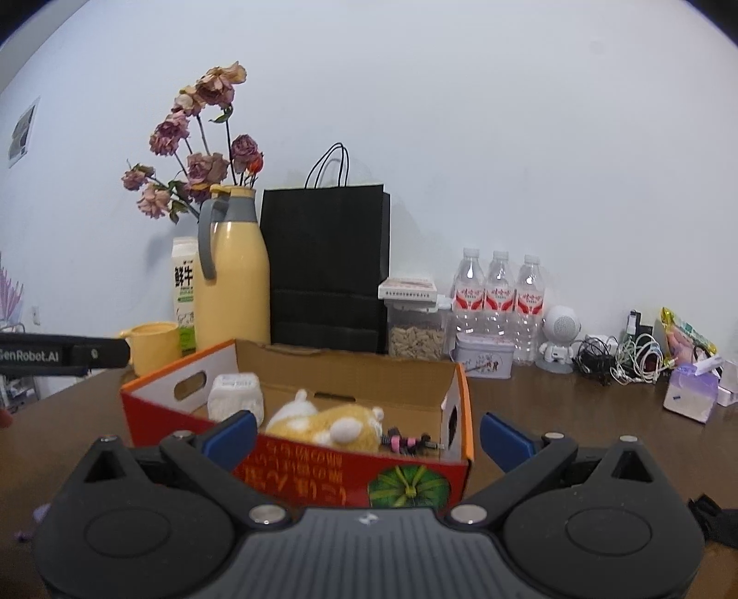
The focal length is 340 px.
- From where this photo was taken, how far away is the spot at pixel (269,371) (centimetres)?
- 48.3 centimetres.
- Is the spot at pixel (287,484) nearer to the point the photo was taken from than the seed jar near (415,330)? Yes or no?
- Yes.
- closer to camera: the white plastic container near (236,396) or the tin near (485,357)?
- The white plastic container.
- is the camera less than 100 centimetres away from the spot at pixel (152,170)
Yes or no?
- Yes.
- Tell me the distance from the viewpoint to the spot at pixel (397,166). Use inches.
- 25.9 inches.
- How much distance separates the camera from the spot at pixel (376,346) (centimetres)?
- 62.0 centimetres.
